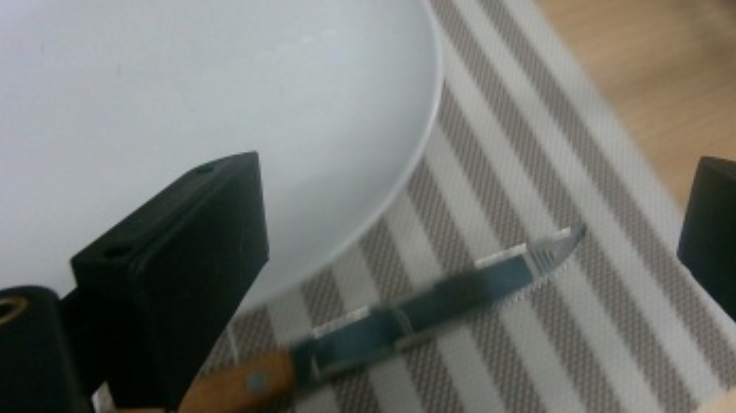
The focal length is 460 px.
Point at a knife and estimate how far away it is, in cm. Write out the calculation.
Position in the image: (427, 312)
Edges: (376, 306), (396, 353)
Size in pixels = sqrt((396 - 376)^2 + (353 - 306)^2) = 51 px
True size: about 1.5 cm
Distance = focal length * true size / size in pixels = 460 * 1.5 / 51 = 13.5 cm
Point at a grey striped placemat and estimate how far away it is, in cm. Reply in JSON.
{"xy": [533, 159], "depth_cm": 17.9}
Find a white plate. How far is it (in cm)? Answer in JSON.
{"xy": [172, 85], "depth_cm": 17.7}
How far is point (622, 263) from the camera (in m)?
0.162
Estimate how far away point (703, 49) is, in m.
0.215
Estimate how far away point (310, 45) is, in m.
0.190
